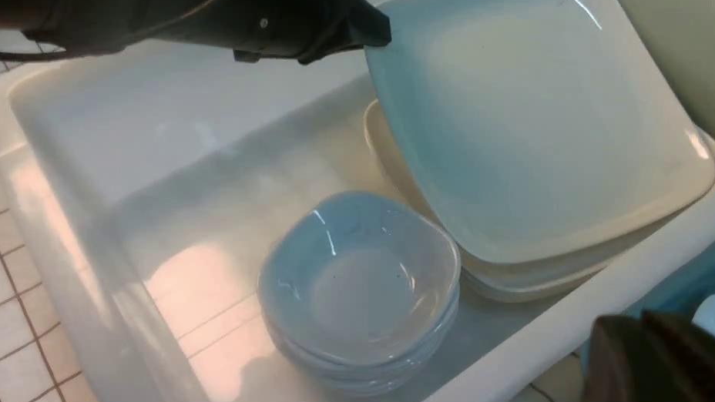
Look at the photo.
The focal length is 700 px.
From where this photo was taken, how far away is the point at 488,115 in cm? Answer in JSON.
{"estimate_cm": 55.5}

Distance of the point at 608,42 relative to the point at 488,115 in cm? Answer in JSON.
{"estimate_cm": 12.5}

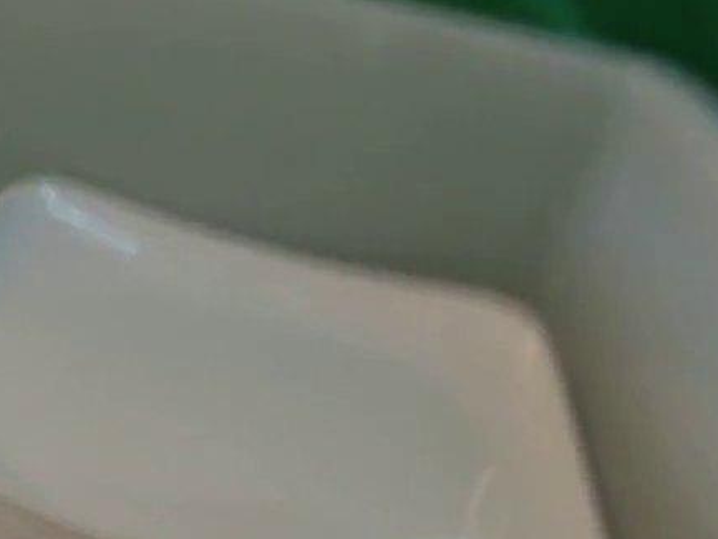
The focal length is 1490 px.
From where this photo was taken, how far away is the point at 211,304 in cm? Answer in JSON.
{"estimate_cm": 58.1}

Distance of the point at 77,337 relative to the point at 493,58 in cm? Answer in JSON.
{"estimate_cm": 20.2}

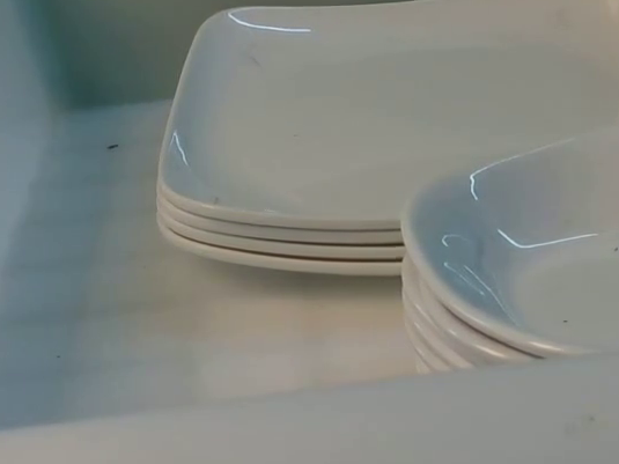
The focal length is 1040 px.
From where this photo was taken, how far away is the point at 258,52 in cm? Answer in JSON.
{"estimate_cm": 55.6}

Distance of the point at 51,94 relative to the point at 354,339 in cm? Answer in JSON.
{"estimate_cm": 28.2}

